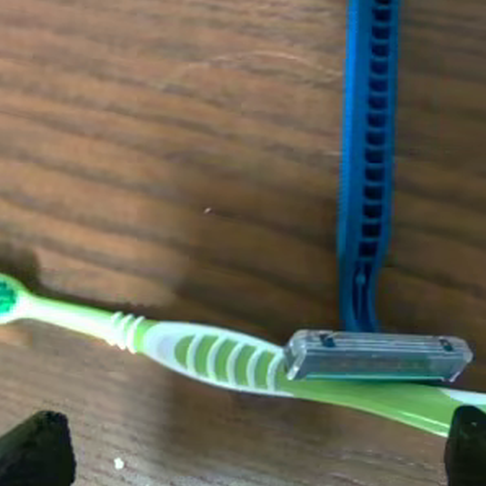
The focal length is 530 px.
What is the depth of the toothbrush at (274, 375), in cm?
12.4
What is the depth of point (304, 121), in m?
0.14
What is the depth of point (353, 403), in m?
0.12
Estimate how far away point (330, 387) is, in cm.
12.0
